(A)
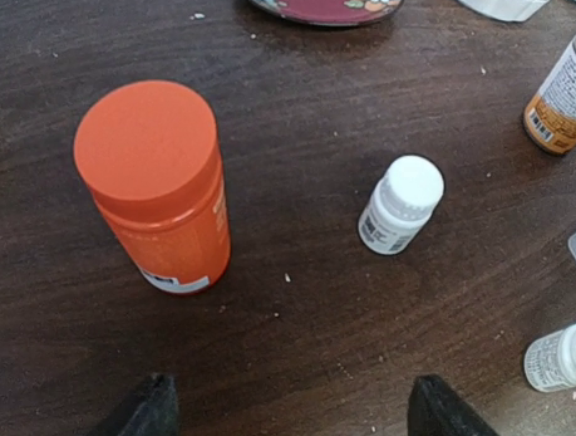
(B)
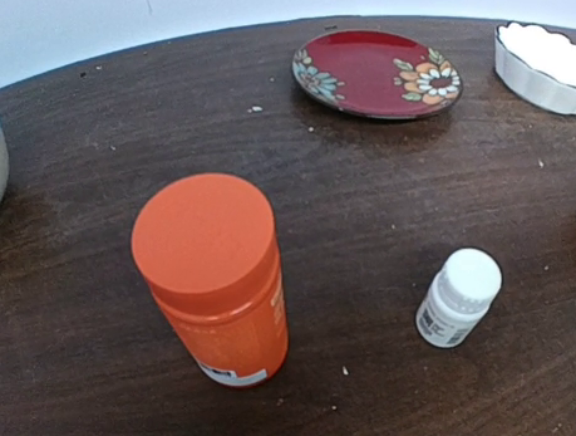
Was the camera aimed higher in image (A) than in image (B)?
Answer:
no
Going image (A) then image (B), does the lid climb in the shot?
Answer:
no
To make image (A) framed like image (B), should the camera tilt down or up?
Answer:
up
